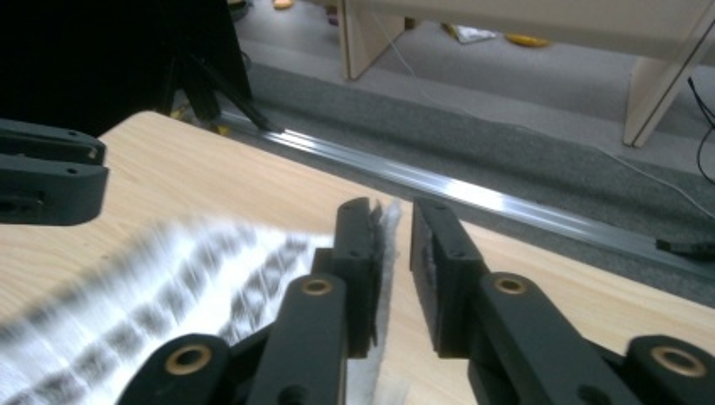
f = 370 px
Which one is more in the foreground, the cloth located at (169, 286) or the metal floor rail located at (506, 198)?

The cloth

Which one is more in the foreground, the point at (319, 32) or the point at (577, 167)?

The point at (577, 167)

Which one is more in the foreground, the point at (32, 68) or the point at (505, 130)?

The point at (32, 68)

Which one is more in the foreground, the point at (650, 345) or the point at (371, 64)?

The point at (650, 345)

